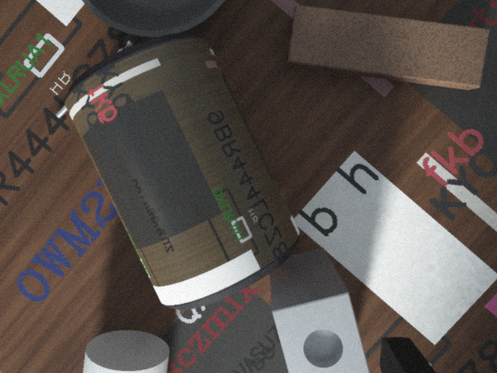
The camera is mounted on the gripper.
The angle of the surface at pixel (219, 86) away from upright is 25°.
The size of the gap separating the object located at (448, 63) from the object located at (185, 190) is 36 millimeters.
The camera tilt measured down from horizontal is 83°.
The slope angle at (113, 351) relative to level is 90°.
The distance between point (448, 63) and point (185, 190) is 152 millimeters.
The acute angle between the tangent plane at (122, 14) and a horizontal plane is 57°.
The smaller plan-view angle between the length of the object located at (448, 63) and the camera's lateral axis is 8°.
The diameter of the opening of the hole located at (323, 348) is 16 millimeters.
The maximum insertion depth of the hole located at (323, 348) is 5 millimeters.
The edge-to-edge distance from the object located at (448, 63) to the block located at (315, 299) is 97 millimeters.
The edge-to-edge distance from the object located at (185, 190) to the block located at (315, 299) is 12 millimeters.
